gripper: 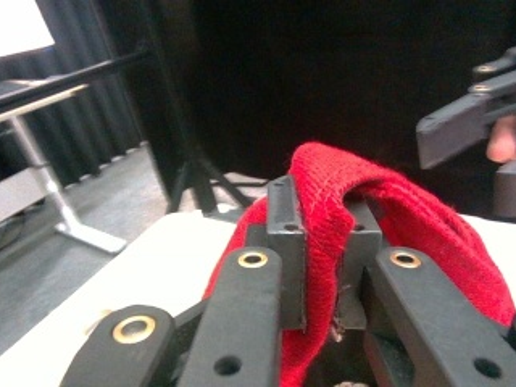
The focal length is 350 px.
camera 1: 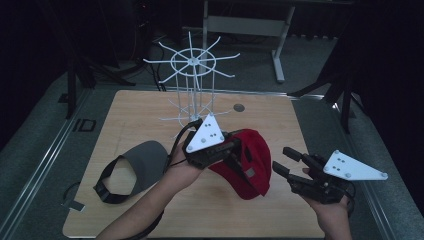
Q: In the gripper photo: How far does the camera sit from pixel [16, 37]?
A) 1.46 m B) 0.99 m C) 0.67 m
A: A) 1.46 m
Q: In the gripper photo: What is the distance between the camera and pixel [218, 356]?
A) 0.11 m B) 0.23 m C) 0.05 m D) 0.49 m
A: C) 0.05 m
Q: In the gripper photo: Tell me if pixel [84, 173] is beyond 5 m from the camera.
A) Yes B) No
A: B) No
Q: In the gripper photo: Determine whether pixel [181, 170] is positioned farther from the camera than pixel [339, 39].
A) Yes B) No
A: A) Yes
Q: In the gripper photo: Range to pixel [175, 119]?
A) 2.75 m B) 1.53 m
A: B) 1.53 m
